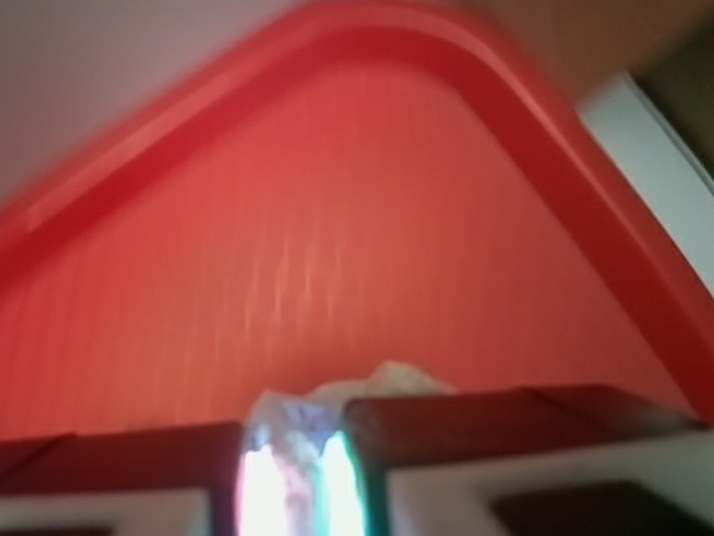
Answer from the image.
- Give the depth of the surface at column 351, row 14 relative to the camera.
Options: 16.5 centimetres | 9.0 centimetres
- 16.5 centimetres
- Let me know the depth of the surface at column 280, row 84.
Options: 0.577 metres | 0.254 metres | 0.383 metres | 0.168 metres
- 0.168 metres
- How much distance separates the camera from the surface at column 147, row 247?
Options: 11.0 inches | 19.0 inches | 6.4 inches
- 6.4 inches
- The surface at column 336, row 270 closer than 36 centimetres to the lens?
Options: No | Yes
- Yes
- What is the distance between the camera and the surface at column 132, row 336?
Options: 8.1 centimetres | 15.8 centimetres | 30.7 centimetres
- 15.8 centimetres
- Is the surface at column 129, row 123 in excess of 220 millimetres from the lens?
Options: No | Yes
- No
